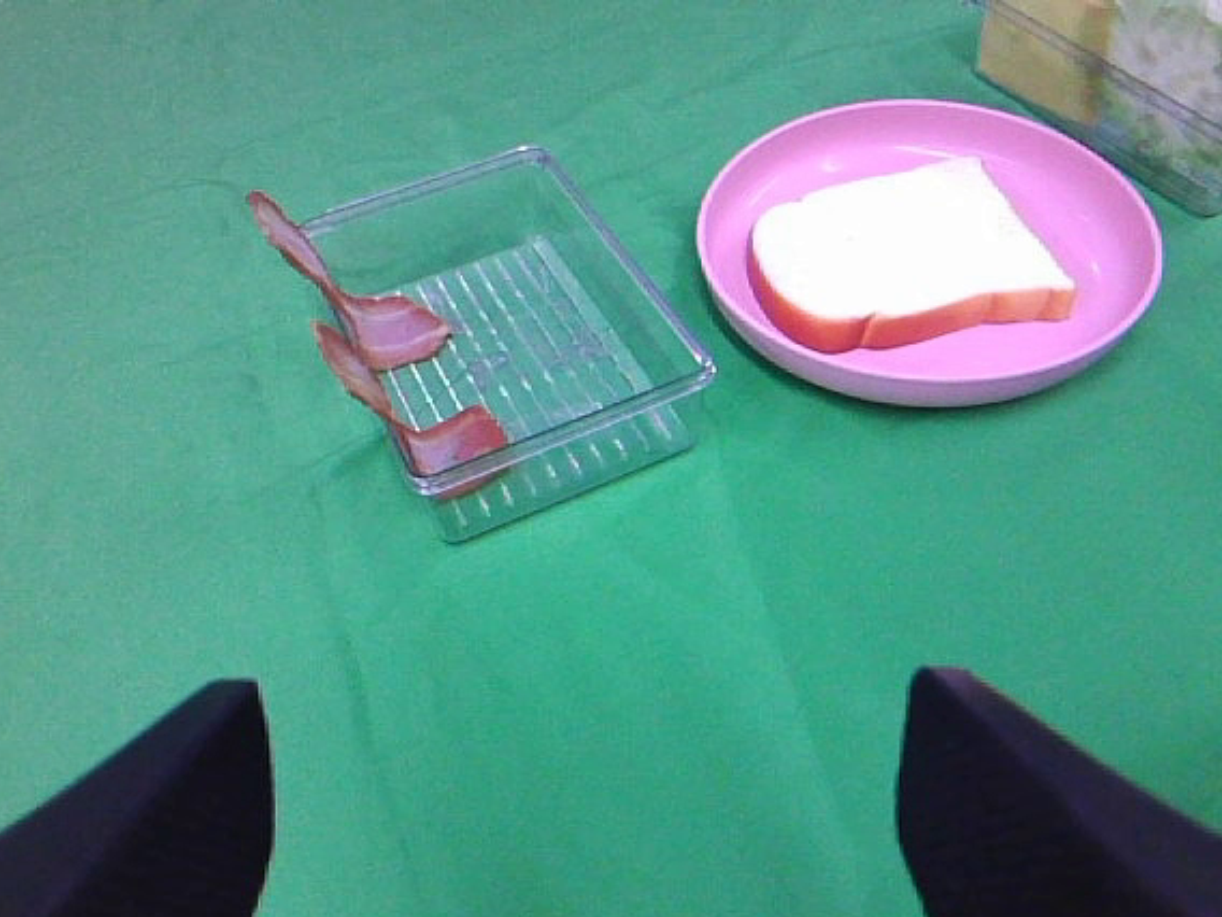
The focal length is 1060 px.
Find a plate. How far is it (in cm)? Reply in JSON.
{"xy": [1081, 205], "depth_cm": 52.7}
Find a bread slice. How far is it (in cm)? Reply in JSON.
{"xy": [893, 259], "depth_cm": 49.9}
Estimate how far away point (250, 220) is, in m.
0.604
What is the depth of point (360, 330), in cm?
52.2
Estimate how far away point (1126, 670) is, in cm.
38.6
